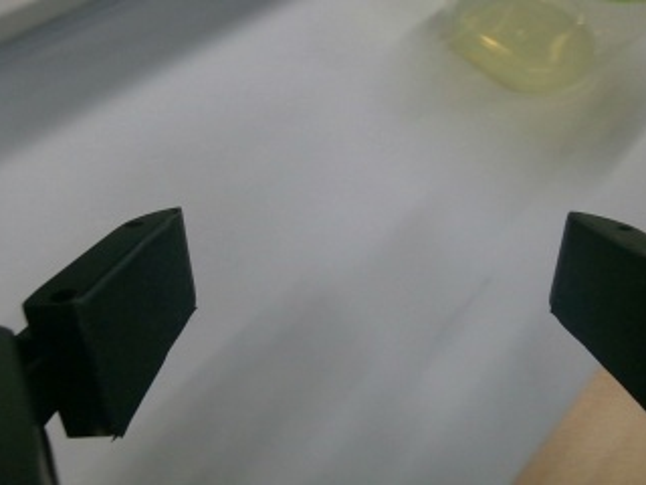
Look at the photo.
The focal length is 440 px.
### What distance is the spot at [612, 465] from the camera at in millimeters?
Roughly 128 millimeters

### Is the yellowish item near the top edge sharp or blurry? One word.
Blurry

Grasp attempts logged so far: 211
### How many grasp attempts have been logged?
211 grasp attempts

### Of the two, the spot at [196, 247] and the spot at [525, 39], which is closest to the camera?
The spot at [196, 247]

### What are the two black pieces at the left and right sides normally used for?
They're gripper fingers, used for grasping and holding objects.

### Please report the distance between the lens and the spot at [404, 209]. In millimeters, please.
Roughly 159 millimeters

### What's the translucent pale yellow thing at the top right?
It's a glossy, see-through yellowish object with a rounded base, but I can't tell exactly what it is.

